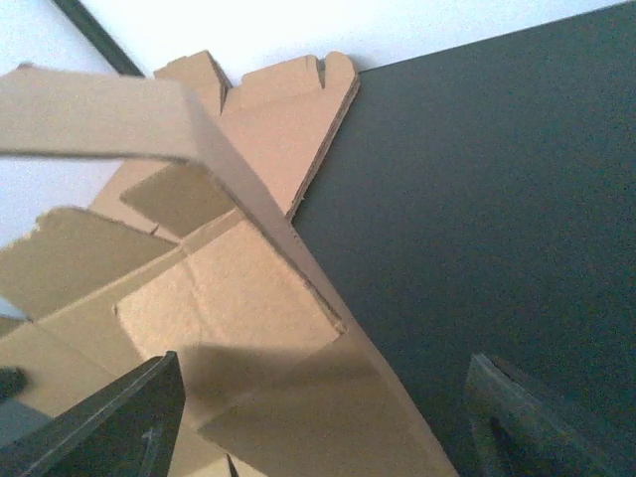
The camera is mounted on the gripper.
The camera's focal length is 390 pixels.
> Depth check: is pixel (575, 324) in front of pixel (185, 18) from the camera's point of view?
Yes.
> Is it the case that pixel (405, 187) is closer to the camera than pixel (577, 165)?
No.
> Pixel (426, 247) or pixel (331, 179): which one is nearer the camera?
Pixel (426, 247).
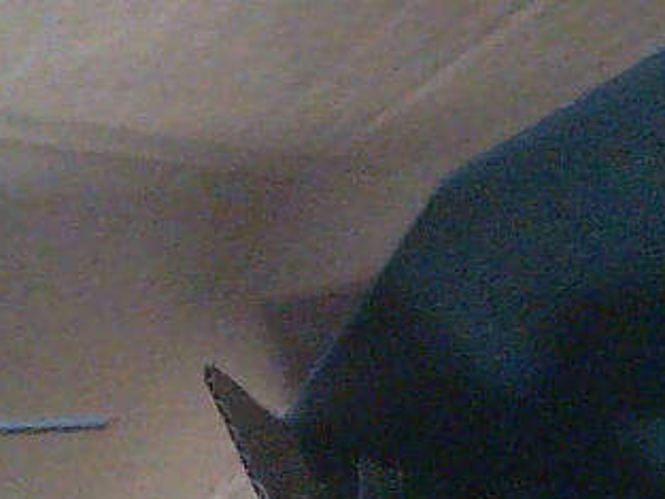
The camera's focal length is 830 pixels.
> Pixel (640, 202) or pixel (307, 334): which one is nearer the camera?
Pixel (640, 202).
